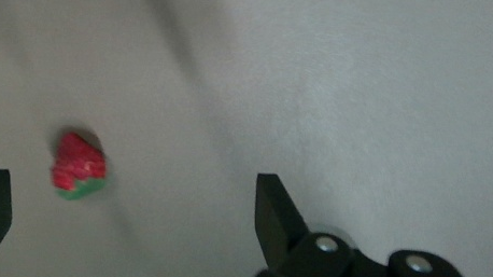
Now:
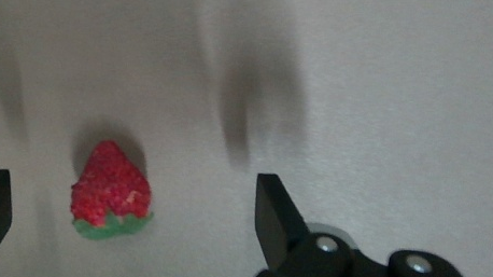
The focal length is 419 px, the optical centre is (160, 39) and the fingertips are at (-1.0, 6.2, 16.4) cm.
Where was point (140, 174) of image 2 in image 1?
[94, 148]
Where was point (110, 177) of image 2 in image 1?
[71, 157]
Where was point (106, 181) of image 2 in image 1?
[68, 160]
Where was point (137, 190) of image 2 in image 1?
[91, 160]
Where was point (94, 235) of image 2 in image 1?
[71, 195]
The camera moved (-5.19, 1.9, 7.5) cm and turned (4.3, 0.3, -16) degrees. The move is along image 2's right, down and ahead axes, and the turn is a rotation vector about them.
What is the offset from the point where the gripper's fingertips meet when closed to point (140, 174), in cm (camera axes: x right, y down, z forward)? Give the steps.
Match in image 1: (94, 148)
Lens distortion: small
With the camera's turn undone = (94, 148) rotated by (-4.3, -0.3, 16) degrees = (58, 159)
Parallax in x = 58 - 140 = -82 px
Pixels from centre = 58 - 160 = -102 px
Depth = (focal length · move right - pixels from centre · move ahead) / parallax = (419 · (-5.19) - (-102) · 7.5) / (-82) = (-2174.61 - (-765)) / (-82) = -1409.61 / (-82) = 17.2 cm
Right of the camera = (x - centre x) · depth / focal length = (140 - 160) · 17.2 / 419 = -0.8 cm
Down from the camera = (y - centre y) · depth / focal length = (174 - 39) · 17.2 / 419 = 5.5 cm
Offset = (right, down, depth) - fingertips = (-0.8, 5.5, 17.2) - (-1.0, 6.2, 16.4) = (0.2, -0.7, 0.8) cm
Would the fingertips close on that exact spot? maybe
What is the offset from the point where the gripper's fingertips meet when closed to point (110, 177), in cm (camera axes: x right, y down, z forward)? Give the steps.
Match in image 1: (71, 157)
Lens distortion: small
With the camera's turn undone = (71, 157) rotated by (-4.3, -0.3, 16) degrees = (33, 161)
Parallax in x = 33 - 110 = -77 px
Pixels from centre = 33 - 160 = -127 px
Depth = (focal length · move right - pixels from centre · move ahead) / parallax = (419 · (-5.19) - (-127) · 7.5) / (-77) = (-2174.61 - (-952.5)) / (-77) = -1222.11 / (-77) = 15.9 cm
Right of the camera = (x - centre x) · depth / focal length = (110 - 160) · 15.9 / 419 = -1.9 cm
Down from the camera = (y - centre y) · depth / focal length = (177 - 39) · 15.9 / 419 = 5.2 cm
Offset = (right, down, depth) - fingertips = (-1.9, 5.2, 15.9) - (-1.0, 6.2, 16.4) = (-0.9, -1.0, -0.5) cm
Would the fingertips close on that exact spot? maybe
